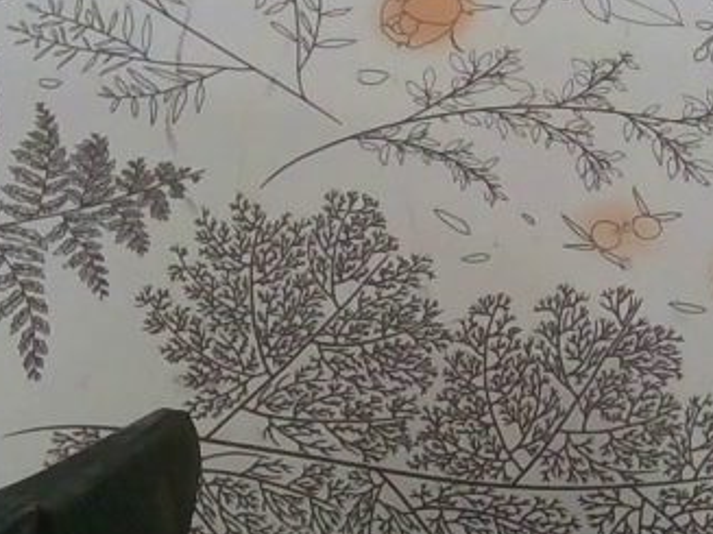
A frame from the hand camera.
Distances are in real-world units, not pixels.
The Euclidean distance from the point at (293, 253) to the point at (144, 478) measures 7.2 centimeters.
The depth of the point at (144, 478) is 12.3 centimeters.
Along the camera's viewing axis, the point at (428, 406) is 17.2 centimeters out.
